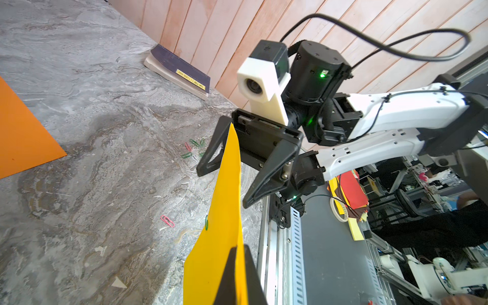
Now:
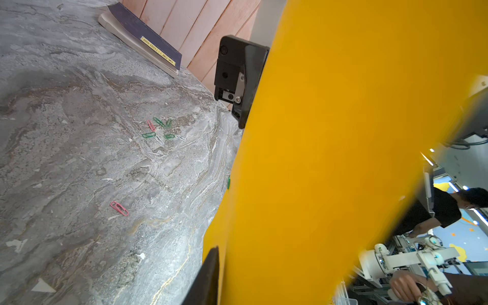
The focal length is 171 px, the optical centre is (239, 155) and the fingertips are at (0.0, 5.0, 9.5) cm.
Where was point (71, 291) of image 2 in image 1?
[137, 288]
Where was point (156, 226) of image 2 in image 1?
[196, 236]
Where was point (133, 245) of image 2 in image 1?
[179, 252]
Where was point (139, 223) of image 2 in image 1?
[182, 233]
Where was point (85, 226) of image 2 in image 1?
[144, 236]
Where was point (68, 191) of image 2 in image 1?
[131, 208]
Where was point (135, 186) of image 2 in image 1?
[178, 201]
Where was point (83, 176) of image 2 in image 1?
[140, 195]
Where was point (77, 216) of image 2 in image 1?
[138, 228]
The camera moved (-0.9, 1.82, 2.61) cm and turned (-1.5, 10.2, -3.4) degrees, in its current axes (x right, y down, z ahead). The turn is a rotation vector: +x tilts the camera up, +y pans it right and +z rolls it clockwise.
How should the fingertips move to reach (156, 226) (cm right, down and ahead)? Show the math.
In image 1: (196, 236)
Lens distortion: small
Without the rotation = (196, 236) rotated by (1.5, -10.2, 3.4) degrees = (158, 232)
Disparity in y = 232 - 226 = 6 px, too small to triangulate
Depth by eye ~ 27.1 cm
Right of the camera ~ -13.2 cm
Down from the camera ~ 10.5 cm
Offset = (right, down, depth) - fingertips = (-13.2, 10.5, 27.1) - (0.0, 5.0, 9.5) = (-13.2, 5.5, 17.6) cm
Would the fingertips close on that exact spot? no
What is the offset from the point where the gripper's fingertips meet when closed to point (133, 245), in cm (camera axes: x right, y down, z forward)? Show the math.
In image 1: (179, 252)
Lens distortion: small
Without the rotation = (179, 252) rotated by (1.5, -10.2, 3.4) degrees = (137, 249)
Disparity in x = 137 - 133 = 4 px, too small to triangulate
Depth by eye ~ 24.0 cm
Right of the camera ~ -14.9 cm
Down from the camera ~ 11.7 cm
Offset = (right, down, depth) - fingertips = (-14.9, 11.7, 24.0) - (0.0, 5.0, 9.5) = (-14.9, 6.7, 14.5) cm
Would the fingertips close on that exact spot? no
